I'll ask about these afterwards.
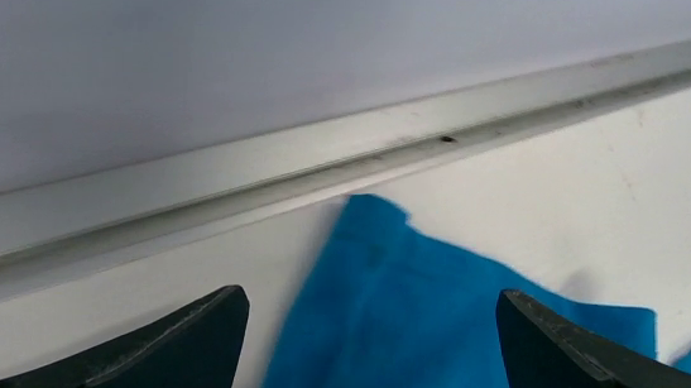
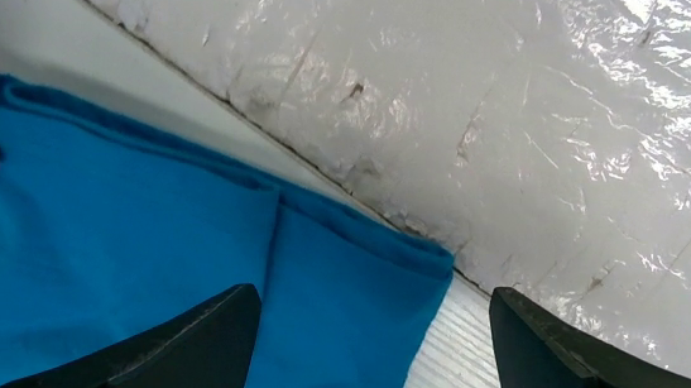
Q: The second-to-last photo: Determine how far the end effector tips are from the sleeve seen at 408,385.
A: About 4.9 cm
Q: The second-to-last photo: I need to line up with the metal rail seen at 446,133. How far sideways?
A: Right 3.0 cm
